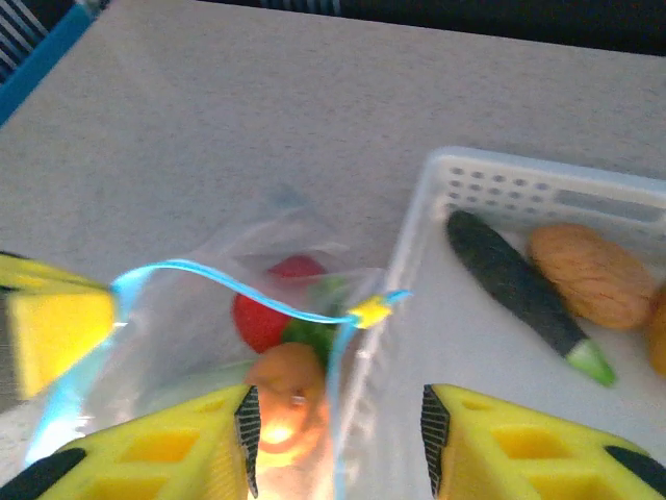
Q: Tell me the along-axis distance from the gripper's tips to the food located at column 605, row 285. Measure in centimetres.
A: 16.6 cm
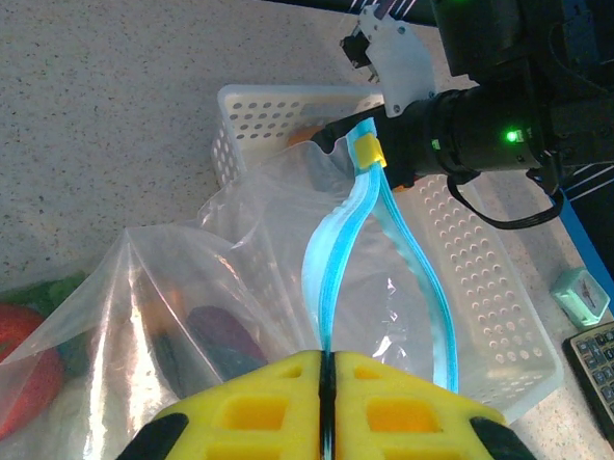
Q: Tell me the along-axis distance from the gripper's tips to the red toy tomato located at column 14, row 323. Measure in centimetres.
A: 13.2 cm
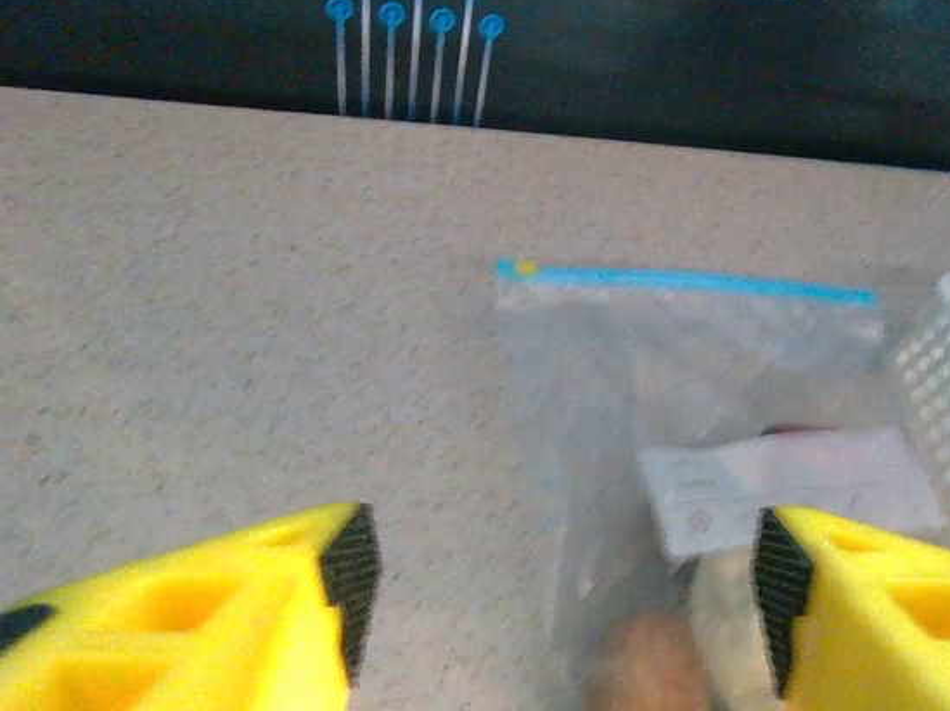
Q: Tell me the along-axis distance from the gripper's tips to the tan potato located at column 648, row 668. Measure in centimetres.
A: 13.0 cm
